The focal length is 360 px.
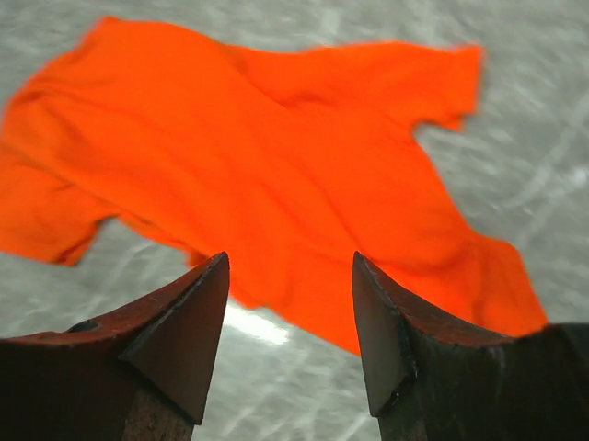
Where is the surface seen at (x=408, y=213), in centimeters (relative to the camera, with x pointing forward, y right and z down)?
(34.4, 10.1, -0.5)

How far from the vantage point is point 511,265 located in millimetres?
329

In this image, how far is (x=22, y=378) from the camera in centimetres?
4.6

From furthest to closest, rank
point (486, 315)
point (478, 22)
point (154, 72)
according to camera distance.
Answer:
point (154, 72) > point (478, 22) > point (486, 315)

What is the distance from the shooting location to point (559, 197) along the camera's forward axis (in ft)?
1.082

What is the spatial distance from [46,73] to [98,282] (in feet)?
0.831

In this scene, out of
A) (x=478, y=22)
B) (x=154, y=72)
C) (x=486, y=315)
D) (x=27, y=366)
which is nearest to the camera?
(x=27, y=366)

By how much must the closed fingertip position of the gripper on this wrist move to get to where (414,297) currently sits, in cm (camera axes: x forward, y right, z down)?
(-5.2, 3.6, 0.3)

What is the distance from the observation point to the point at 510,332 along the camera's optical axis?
0.323m

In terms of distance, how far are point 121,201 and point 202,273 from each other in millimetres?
320

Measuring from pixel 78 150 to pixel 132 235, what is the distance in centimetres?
11.6

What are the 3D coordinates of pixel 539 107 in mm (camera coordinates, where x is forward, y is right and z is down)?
(341, 227, -107)

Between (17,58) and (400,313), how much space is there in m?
0.571

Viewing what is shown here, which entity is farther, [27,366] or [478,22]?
[478,22]

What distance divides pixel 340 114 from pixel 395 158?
69 mm

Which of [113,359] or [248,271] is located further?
[248,271]

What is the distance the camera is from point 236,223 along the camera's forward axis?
37.0cm

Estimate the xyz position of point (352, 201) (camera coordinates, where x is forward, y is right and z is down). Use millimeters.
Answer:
(354, 49, -17)

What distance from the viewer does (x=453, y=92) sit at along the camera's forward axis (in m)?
0.338

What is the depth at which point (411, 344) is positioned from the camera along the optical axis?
0.070 m

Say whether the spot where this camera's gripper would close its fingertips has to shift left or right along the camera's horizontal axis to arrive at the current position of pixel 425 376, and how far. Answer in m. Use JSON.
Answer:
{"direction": "right", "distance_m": 0.026}

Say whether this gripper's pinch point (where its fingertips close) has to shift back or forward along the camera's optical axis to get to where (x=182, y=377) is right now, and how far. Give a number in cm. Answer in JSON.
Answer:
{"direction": "back", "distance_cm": 5.5}

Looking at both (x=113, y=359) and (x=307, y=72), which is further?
(x=307, y=72)

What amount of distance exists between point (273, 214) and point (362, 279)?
249mm

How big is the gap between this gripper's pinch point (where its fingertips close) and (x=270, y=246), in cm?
21.6

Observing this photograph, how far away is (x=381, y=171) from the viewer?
1.158 feet

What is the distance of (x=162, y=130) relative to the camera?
15.53 inches
